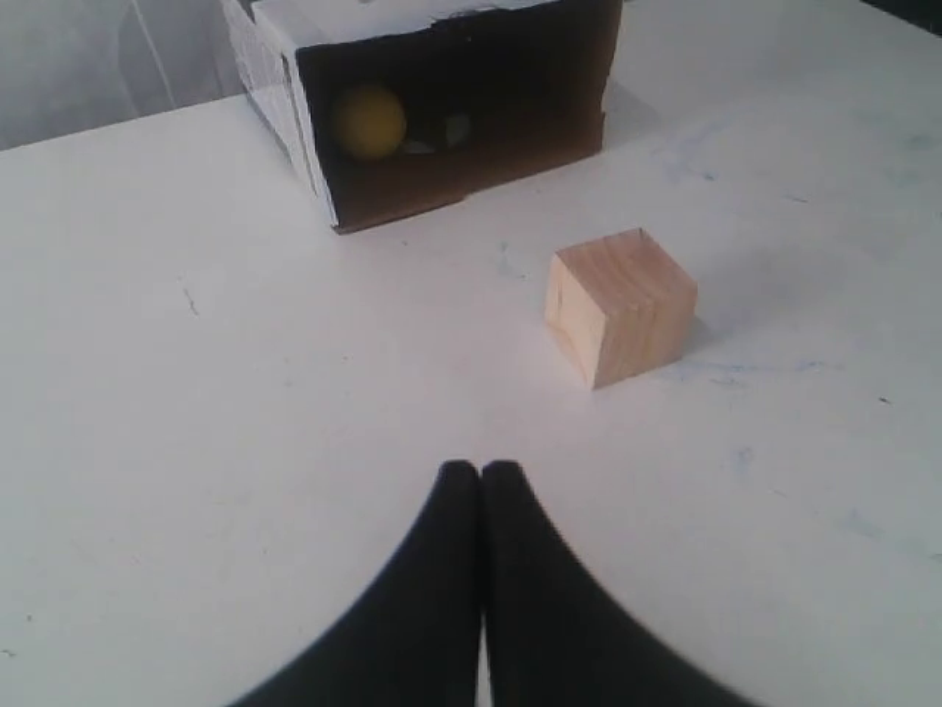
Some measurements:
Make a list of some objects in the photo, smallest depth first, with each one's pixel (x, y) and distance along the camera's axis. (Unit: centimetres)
- wooden block: [618, 307]; 38.1 cm
- yellow ball: [368, 121]; 53.1 cm
- white cardboard box: [535, 72]; 56.1 cm

